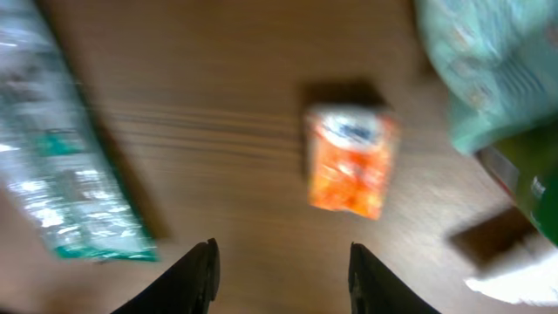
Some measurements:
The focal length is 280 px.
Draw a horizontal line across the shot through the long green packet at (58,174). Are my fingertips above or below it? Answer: Below
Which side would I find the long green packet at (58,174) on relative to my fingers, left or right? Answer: Left
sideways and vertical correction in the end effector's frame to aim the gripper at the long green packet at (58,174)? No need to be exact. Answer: Left 19 centimeters, then down 4 centimeters
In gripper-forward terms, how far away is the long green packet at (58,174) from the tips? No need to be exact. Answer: Roughly 14 centimeters
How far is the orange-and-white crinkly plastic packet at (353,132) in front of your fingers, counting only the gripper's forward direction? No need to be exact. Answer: Roughly 10 centimeters
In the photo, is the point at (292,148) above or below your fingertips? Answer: Above
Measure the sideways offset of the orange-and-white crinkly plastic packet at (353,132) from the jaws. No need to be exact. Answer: Right 5 centimeters
